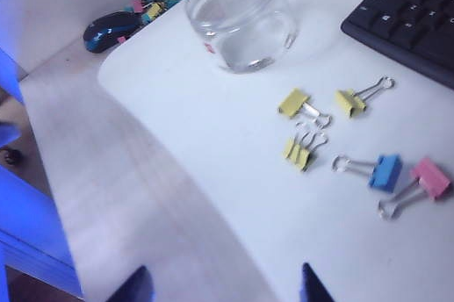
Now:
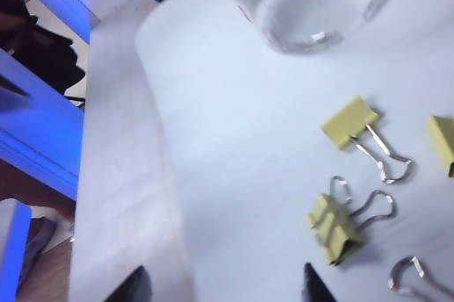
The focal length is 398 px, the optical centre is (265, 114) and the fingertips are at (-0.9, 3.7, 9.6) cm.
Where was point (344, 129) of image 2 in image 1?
[292, 106]
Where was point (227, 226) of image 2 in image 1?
[229, 172]
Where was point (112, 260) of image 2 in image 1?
[116, 246]
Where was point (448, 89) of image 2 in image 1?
[340, 78]
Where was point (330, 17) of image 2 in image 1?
[263, 48]
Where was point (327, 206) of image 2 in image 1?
[293, 144]
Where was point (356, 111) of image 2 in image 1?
[297, 96]
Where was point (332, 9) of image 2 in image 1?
[262, 44]
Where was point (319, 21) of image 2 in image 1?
[256, 52]
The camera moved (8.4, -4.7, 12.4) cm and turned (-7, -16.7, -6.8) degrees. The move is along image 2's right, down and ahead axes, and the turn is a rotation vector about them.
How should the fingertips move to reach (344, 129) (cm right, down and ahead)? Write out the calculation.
Same point in image 1: (292, 106)
Lens distortion: small
Without the rotation = (292, 106) rotated by (7, 16.7, 6.8) degrees = (419, 65)
Parallax in x = 419 - 344 = 75 px
Pixels from centre = 419 - 265 = 154 px
Depth = (focal length × move right - pixels from centre × move ahead) / parallax = (398 × 8.4 - 154 × 12.4) / 75 = (3343.2 - 1909.6) / 75 = 1433.6 / 75 = 19.1 cm
Right of the camera = (x - centre x) × depth / focal length = (344 - 265) × 19.1 / 398 = 3.8 cm
Down from the camera = (y - centre y) × depth / focal length = (129 - 114) × 19.1 / 398 = 0.7 cm
Offset = (right, down, depth) - fingertips = (3.8, 0.7, 19.1) - (-0.9, 3.7, 9.6) = (4.7, -3.0, 9.5) cm
Between the fingers? no
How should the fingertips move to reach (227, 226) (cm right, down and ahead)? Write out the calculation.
Same point in image 1: (229, 172)
Lens distortion: small
Without the rotation = (229, 172) rotated by (7, 16.7, 6.8) degrees = (342, 126)
Parallax in x = 342 - 227 = 115 px
Pixels from centre = 342 - 265 = 77 px
Depth = (focal length × move right - pixels from centre × move ahead) / parallax = (398 × 8.4 - 77 × 12.4) / 115 = (3343.2 - 954.8) / 115 = 2388.4 / 115 = 20.8 cm
Right of the camera = (x - centre x) × depth / focal length = (227 - 265) × 20.8 / 398 = -2.0 cm
Down from the camera = (y - centre y) × depth / focal length = (226 - 114) × 20.8 / 398 = 5.9 cm
Offset = (right, down, depth) - fingertips = (-2.0, 5.9, 20.8) - (-0.9, 3.7, 9.6) = (-1.1, 2.2, 11.2) cm
Between the fingers? no
